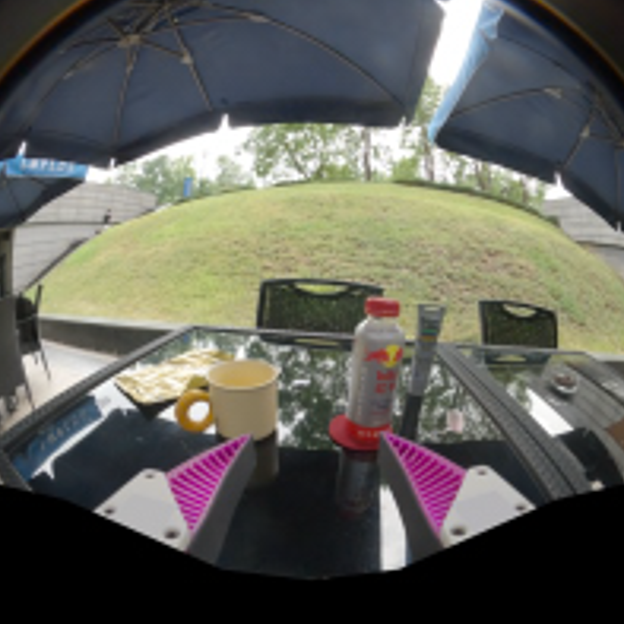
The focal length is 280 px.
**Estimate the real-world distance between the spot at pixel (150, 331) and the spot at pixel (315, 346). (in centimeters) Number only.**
214

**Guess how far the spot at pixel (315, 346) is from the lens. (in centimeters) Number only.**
71

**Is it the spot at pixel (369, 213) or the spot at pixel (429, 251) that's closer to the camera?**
spot at pixel (429, 251)

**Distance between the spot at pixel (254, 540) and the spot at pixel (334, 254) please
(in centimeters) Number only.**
369

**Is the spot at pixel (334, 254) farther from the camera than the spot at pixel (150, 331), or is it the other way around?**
spot at pixel (334, 254)

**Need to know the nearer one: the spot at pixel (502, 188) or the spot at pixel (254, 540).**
spot at pixel (254, 540)

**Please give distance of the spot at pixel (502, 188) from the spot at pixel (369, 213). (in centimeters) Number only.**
292

